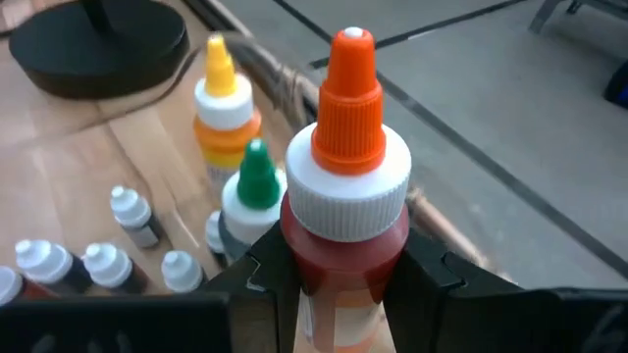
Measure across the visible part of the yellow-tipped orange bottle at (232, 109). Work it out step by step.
Real span ≈ 2.9 cm
Edge pixels: (194, 121), (253, 103)
Apparent span = √((253 - 194)² + (121 - 103)²) = 62 px
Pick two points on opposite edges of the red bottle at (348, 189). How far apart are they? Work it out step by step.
Real span ≈ 2.6 cm
Edge pixels: (288, 187), (404, 192)
Apparent span = √((404 - 288)² + (192 - 187)²) = 116 px
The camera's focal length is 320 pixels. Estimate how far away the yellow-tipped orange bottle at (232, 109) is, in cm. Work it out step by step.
Distance from the camera = focal length × real span / apparent span = 320 × 2.9 / 62 = 15.0 cm
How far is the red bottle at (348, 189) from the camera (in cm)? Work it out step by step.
Distance from the camera = focal length × real span / apparent span = 320 × 2.6 / 116 = 7.2 cm
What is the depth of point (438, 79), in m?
1.834
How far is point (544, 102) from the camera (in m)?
1.774
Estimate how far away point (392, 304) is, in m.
0.083
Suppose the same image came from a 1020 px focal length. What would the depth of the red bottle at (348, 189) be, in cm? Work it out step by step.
Distance from the camera = focal length × real span / apparent span = 1020 × 2.6 / 116 = 22.9 cm
